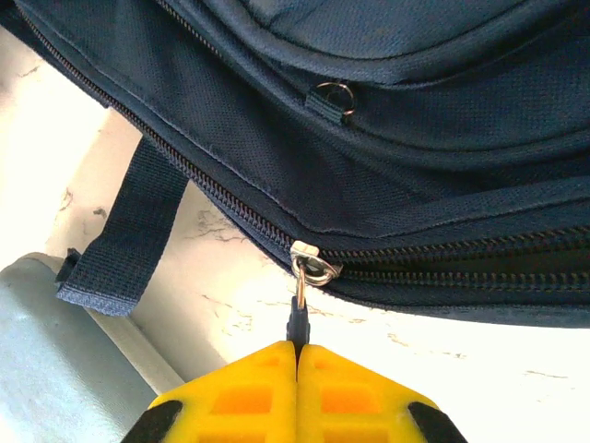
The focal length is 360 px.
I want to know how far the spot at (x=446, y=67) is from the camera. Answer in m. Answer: 0.102
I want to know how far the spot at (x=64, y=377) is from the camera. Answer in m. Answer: 0.144
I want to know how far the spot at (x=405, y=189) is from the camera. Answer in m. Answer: 0.116
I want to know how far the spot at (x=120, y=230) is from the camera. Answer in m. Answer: 0.138
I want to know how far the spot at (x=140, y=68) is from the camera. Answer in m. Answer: 0.114
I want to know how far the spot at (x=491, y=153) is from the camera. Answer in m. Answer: 0.105
